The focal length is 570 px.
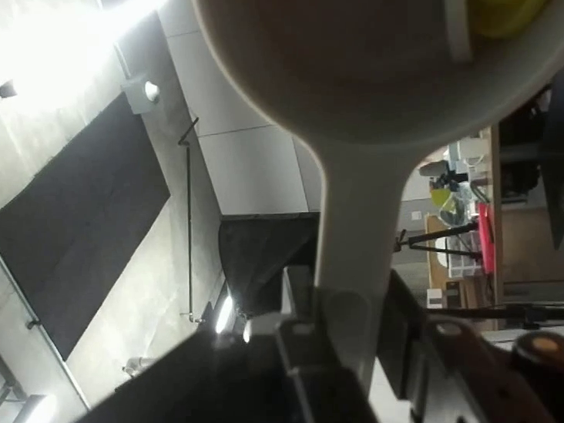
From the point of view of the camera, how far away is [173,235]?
18.725ft

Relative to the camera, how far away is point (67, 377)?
12.774 feet

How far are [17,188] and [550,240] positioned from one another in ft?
10.61

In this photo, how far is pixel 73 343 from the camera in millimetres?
3925

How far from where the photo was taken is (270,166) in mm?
6434

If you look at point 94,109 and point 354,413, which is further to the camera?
point 94,109

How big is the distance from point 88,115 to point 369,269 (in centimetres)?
461.4

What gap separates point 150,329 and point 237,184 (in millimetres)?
2124

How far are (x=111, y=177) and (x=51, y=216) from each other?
2.819 feet

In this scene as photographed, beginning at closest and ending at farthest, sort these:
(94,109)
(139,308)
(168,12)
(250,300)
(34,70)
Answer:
(250,300) → (34,70) → (94,109) → (139,308) → (168,12)

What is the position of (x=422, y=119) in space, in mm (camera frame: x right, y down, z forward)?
(33, -21, 137)

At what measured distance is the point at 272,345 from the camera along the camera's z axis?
0.13 metres

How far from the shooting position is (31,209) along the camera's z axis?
142.27 inches

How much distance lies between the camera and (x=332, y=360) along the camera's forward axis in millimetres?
114

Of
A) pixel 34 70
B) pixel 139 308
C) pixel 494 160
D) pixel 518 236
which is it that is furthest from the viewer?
pixel 139 308

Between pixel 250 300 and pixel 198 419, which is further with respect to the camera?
pixel 250 300

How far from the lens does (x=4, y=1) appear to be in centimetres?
357.0

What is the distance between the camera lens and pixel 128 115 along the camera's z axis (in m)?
4.95

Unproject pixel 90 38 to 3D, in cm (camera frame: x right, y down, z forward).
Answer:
(-153.9, -138.5, 450.9)

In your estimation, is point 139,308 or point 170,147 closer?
point 139,308

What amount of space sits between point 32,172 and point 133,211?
1249 mm

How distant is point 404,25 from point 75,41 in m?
4.64

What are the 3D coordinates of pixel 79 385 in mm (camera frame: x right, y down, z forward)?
(-1502, 1294, 4041)
